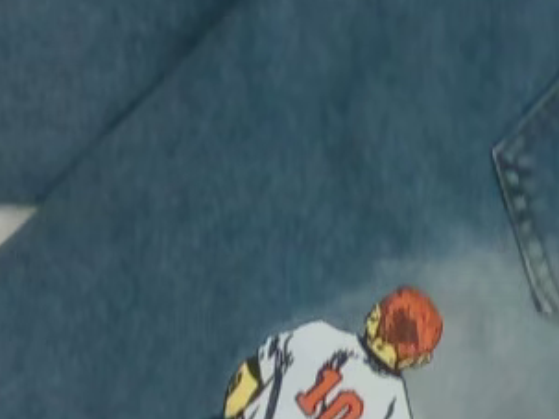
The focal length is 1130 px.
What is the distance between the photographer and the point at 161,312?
14.96 inches

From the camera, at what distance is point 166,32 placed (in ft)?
1.38

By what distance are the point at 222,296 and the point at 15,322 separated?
0.215 feet

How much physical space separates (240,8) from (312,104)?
45 mm

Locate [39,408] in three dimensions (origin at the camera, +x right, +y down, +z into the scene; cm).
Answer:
(-7.5, 6.3, 36.9)

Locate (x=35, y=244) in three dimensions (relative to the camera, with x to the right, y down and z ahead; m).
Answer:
(-0.079, 0.012, 0.386)

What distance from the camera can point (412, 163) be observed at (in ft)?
1.37

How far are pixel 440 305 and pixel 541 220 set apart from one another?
0.185ft

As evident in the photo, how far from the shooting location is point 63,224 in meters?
0.39

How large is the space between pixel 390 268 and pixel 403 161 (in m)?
0.04

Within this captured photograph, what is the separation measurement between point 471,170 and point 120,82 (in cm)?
13.2

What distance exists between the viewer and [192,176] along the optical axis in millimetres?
397

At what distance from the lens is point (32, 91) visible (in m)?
0.40

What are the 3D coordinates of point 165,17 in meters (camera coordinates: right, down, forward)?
(-0.041, -0.070, 0.423)

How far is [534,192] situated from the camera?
427 millimetres

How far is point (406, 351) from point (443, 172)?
0.236 ft

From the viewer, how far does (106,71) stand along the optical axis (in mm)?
411

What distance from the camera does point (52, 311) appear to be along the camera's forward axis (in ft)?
1.24
